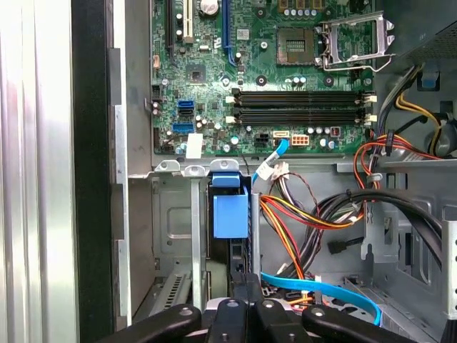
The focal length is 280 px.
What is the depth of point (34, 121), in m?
0.32
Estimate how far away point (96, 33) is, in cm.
15.2
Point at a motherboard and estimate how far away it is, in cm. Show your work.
Location: (240, 78)
Edge pixels: (151, 77), (371, 77)
Apparent size = 371 − 151 = 220 px
Real size ≈ 24.3 cm
Depth = focal length × real size ÷ apparent size = 280 × 24.3 ÷ 220 = 30.9 cm
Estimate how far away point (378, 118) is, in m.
0.32
